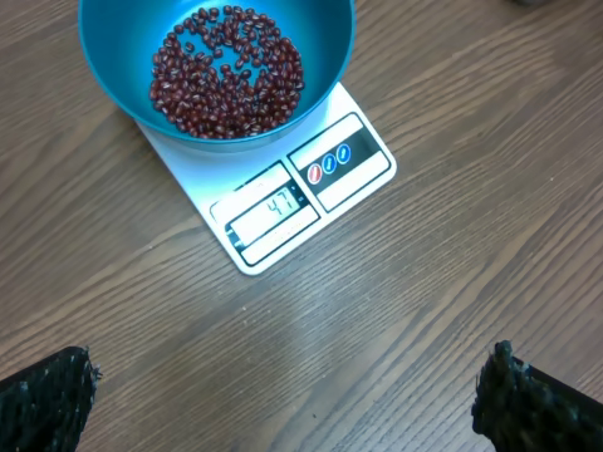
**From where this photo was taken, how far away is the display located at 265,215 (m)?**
About 0.311 metres

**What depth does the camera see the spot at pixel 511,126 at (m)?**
About 0.365 metres

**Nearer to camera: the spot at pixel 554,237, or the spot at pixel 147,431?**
The spot at pixel 147,431

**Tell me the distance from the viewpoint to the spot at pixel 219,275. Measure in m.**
About 0.318 metres

